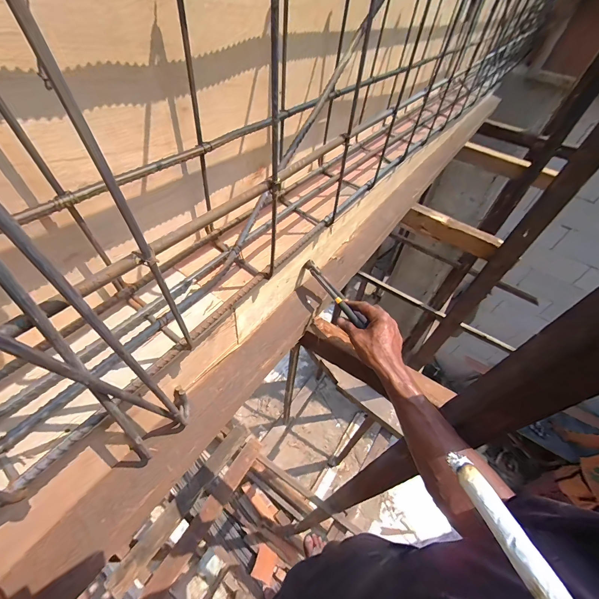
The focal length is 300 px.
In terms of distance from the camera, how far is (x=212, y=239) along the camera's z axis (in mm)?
511

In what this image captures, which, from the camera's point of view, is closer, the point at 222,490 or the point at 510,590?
the point at 510,590

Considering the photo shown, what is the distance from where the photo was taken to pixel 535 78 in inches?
76.57

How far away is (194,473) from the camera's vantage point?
47.82 inches

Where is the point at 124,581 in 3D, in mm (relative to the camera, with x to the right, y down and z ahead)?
(-578, 931, 989)

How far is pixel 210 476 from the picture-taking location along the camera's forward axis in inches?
48.27

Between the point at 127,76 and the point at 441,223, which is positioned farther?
the point at 441,223

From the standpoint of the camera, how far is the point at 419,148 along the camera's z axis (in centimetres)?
90.5

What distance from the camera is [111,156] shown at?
0.347m

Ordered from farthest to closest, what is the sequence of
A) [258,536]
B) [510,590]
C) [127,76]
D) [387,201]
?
[258,536] > [387,201] > [127,76] > [510,590]

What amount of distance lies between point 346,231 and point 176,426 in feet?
1.819

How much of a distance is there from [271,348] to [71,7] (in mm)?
467

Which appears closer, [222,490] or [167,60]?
[167,60]

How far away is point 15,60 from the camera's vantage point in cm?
25.0

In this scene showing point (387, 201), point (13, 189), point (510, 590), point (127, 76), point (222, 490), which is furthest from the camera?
point (222, 490)

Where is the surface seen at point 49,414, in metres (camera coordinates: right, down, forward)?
(-0.262, 0.121, 0.314)

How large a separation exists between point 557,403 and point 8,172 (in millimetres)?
602

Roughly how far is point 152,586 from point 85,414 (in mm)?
1110

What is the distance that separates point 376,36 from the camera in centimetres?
66.8

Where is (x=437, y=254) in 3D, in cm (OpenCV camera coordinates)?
(109.5, -35.5, 237.9)

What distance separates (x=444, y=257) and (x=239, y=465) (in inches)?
79.24

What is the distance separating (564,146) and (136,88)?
205.1 centimetres

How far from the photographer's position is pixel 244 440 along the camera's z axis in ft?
4.451
